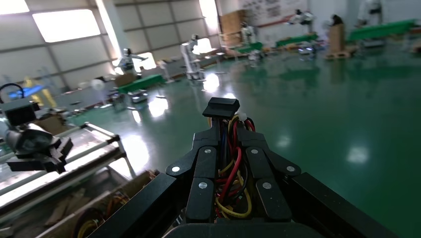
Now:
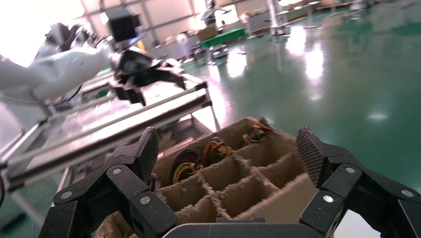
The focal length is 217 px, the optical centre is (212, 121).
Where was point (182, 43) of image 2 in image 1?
[98, 89]
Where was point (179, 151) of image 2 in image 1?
[83, 211]
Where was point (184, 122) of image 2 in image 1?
[100, 175]
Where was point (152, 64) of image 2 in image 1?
[51, 141]
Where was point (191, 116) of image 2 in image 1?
[108, 168]
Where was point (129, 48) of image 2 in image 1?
[29, 127]
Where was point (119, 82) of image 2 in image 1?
[15, 159]
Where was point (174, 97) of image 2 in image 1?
[84, 153]
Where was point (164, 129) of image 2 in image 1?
[76, 186]
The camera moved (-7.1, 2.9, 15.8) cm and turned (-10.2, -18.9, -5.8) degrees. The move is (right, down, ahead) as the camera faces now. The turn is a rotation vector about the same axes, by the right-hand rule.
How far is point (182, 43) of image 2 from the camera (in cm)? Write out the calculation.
Match in image 1: (98, 89)
Lens distortion: small
With the camera's turn undone = (98, 89) rotated by (10.2, 18.9, 5.8) degrees = (181, 46)
Parallax in y = 46 - 43 = 3 px, too small to triangulate
Depth: about 669.3 cm
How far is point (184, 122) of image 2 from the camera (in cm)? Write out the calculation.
Match in image 1: (100, 175)
Lens distortion: small
With the camera's turn undone = (100, 175) rotated by (10.2, 18.9, 5.8) degrees = (179, 125)
Parallax in x = 179 - 184 = -5 px, too small to triangulate
Depth: about 201.4 cm
